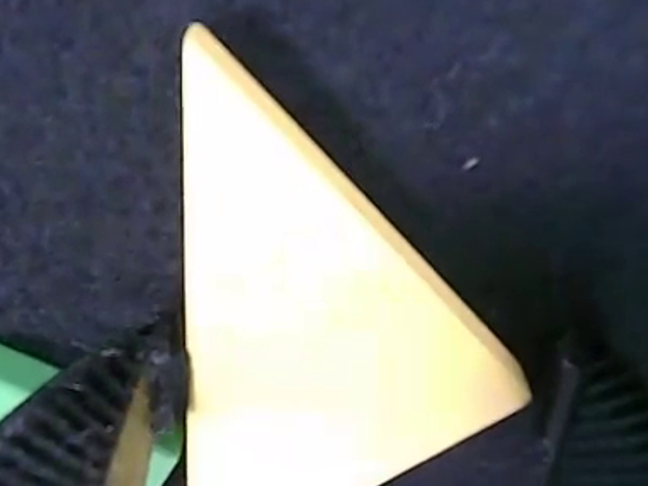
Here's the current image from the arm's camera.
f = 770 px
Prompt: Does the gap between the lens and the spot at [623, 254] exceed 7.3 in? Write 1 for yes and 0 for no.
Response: 0

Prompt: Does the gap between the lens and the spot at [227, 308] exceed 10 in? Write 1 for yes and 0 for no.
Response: 0

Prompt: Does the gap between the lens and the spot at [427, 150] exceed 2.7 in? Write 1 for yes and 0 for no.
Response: 1

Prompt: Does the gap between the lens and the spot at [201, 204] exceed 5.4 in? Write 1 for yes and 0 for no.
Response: 0

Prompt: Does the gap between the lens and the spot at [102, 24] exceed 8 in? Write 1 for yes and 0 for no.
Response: 0

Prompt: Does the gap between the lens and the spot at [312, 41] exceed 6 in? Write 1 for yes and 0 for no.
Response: 0

